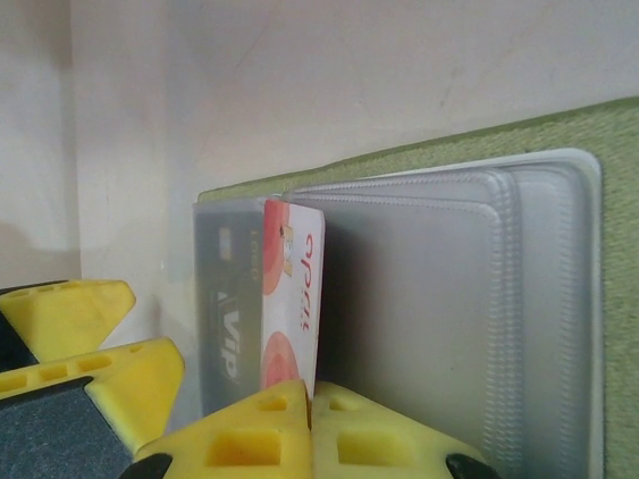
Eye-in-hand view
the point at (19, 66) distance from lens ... 52.5 cm.
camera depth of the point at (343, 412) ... 7.7 cm.
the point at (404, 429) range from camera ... 7.1 cm.
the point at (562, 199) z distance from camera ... 6.4 cm.
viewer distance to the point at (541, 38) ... 6.7 cm.
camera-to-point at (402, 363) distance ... 9.1 cm.
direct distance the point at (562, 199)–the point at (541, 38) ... 2.5 cm.
